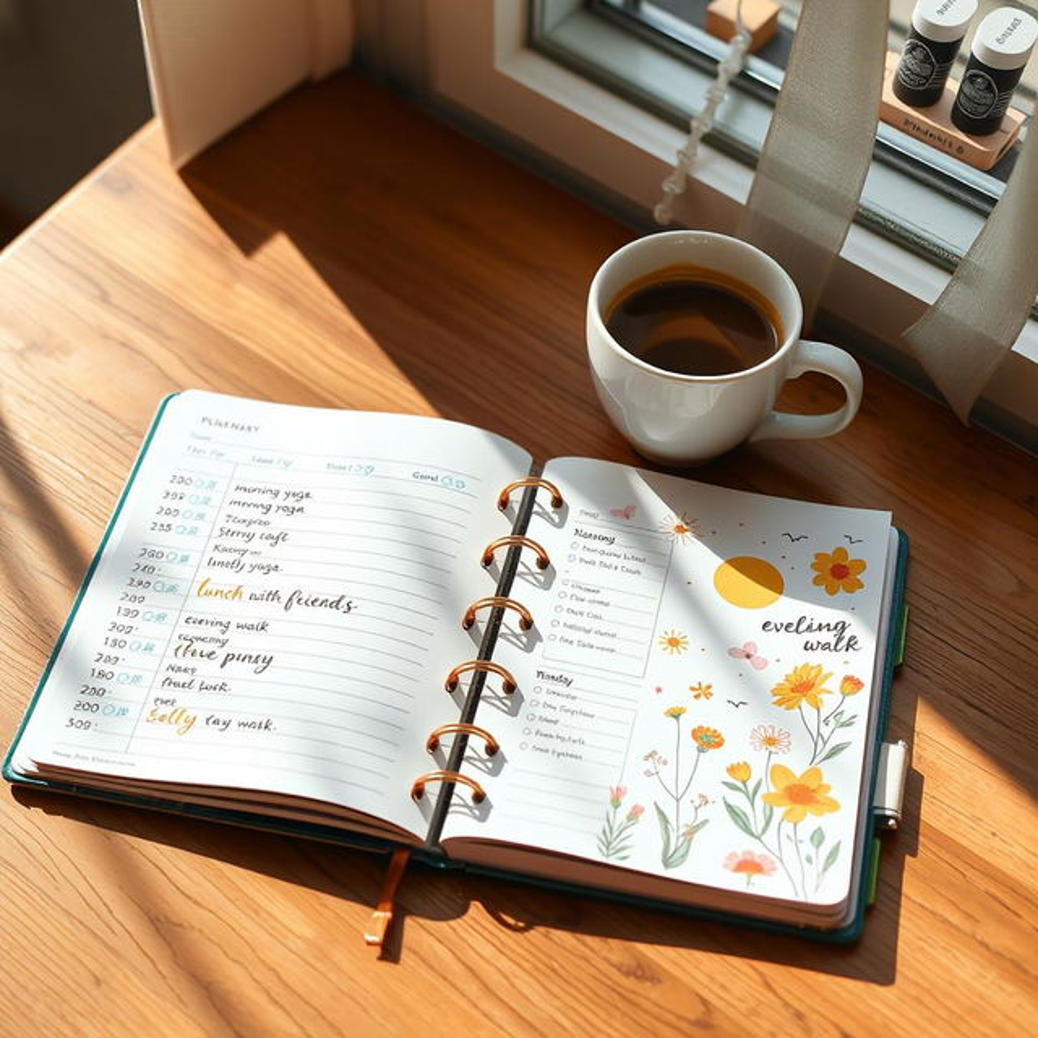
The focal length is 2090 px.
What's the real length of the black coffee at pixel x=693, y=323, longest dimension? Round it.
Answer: approx. 7cm
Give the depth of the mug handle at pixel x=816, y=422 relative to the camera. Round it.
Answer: approx. 84cm
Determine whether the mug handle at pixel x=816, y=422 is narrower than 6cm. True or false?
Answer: true
